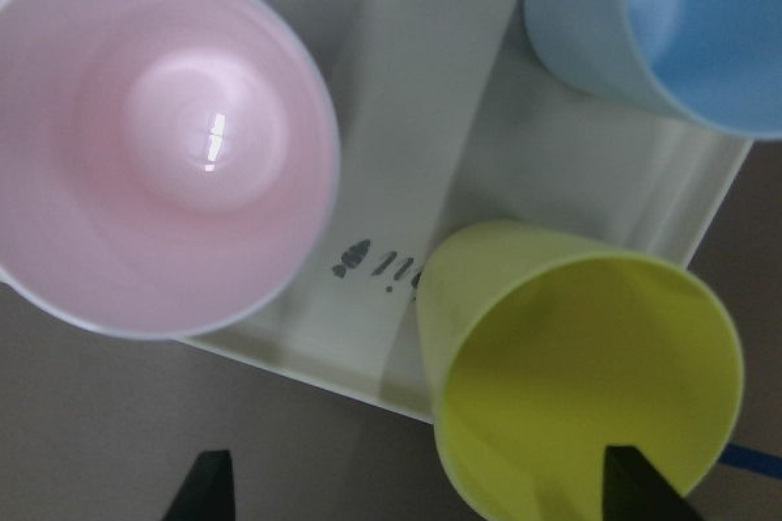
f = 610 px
the tray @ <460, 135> lateral side relative to the gripper: right
jaw tip to the IKEA cup @ <568, 346> distance: 7.6 cm
the tray forward offset from the fingertips along the approach axis: 5.9 cm
